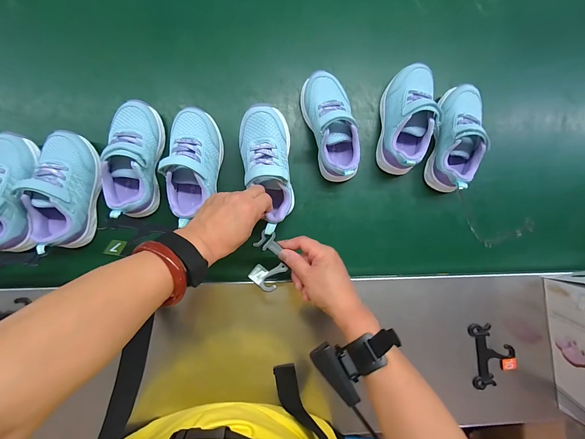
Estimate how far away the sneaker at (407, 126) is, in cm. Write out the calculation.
Opposite edges: (414, 64), (405, 174)
Real size parallel to the image plane ≈ 16.7 cm
Size in pixels = sqrt((414 - 405)^2 + (174 - 64)^2) = 110 px
Focal length ≈ 280 px
Distance = focal length * real size / size in pixels = 280 * 16.7 / 110 = 42.5 cm
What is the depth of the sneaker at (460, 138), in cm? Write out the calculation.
Opposite edges: (471, 84), (449, 192)
Real size parallel to the image plane ≈ 16.9 cm
Size in pixels = sqrt((471 - 449)^2 + (192 - 84)^2) = 110 px
Distance = focal length * real size / size in pixels = 280 * 16.9 / 110 = 43.0 cm
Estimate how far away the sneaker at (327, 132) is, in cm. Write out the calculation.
Opposite edges: (314, 72), (348, 180)
Real size parallel to the image plane ≈ 16.7 cm
Size in pixels = sqrt((348 - 314)^2 + (180 - 72)^2) = 113 px
Distance = focal length * real size / size in pixels = 280 * 16.7 / 113 = 41.4 cm
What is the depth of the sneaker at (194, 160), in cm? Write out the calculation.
Opposite edges: (202, 110), (178, 228)
Real size parallel to the image plane ≈ 17.3 cm
Size in pixels = sqrt((202 - 178)^2 + (228 - 110)^2) = 120 px
Distance = focal length * real size / size in pixels = 280 * 17.3 / 120 = 40.4 cm
